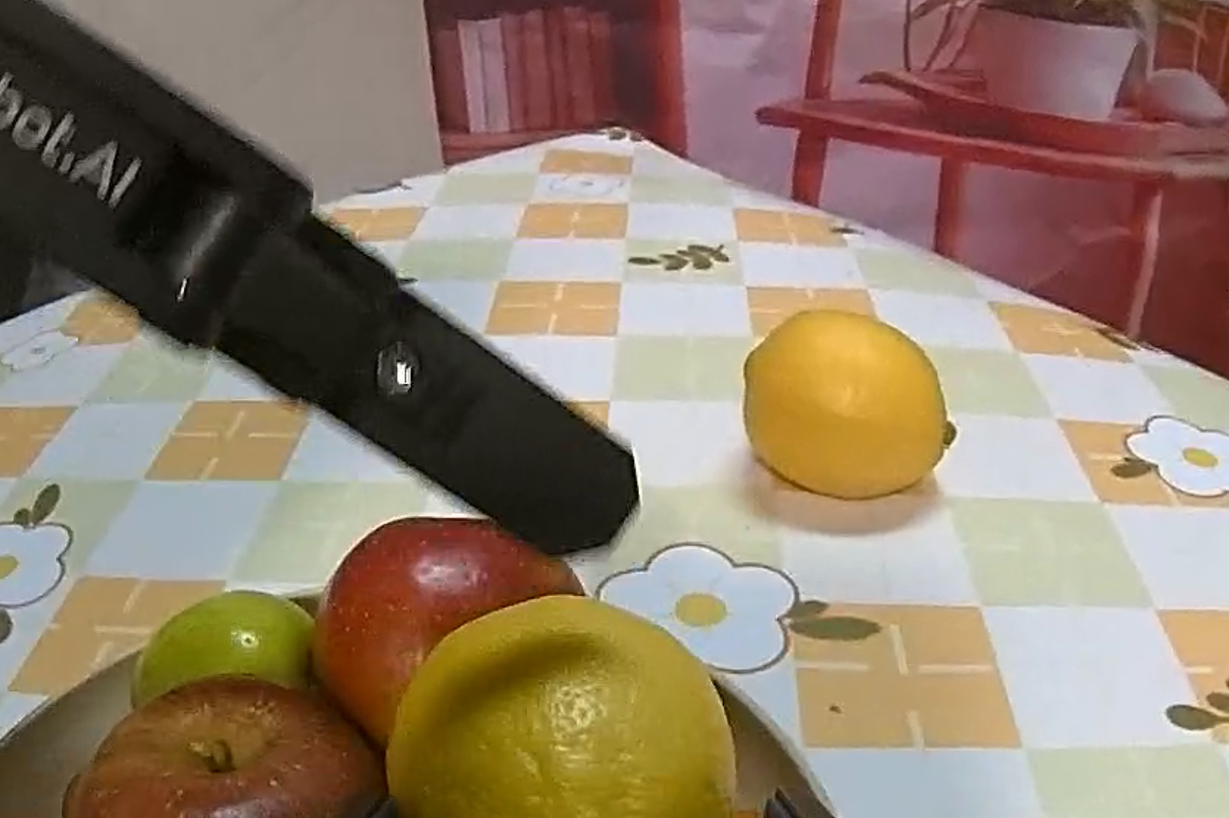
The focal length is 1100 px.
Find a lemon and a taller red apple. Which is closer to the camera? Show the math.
Lemon: pixel (848, 412), depth ~ 31.5 cm
Taller red apple: pixel (414, 578), depth ~ 21.2 cm
Compare the depths: 21.2 < 31.5
Closer to the camera: taller red apple
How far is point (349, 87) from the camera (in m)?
1.172
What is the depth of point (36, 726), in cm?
23.9
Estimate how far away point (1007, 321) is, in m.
0.449
